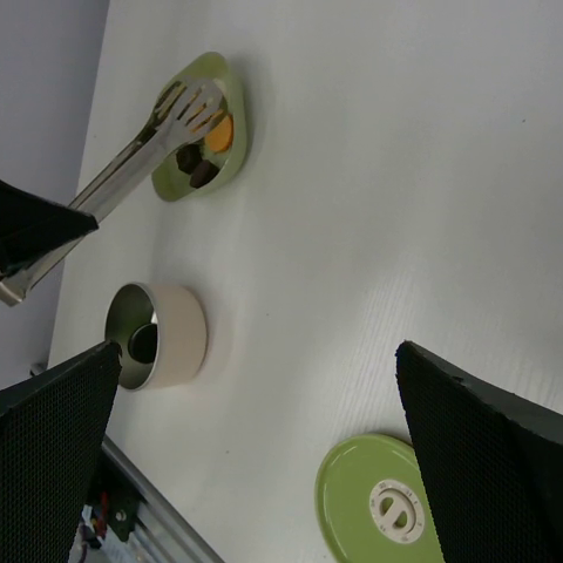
[request] Would the gripper still be short of the green lid seen at x=372, y=501 after advancing 2.8 centimeters in the direction it points? True or false?
[reply] False.
[request] Give the horizontal offset in the image from the fingertips to the pale green dish seen at x=170, y=182. Round it. Reply in plain English.
[reply] From here, 11 centimeters to the left.
[request] The green lid seen at x=372, y=501 on the left side of the tool? True or false?
[reply] False.
[request] Measured only along the gripper's pointing direction, how far away from the fingertips is the pale green dish seen at x=170, y=182? Round it. Reply in plain English.
[reply] 35 centimeters along the approach axis.
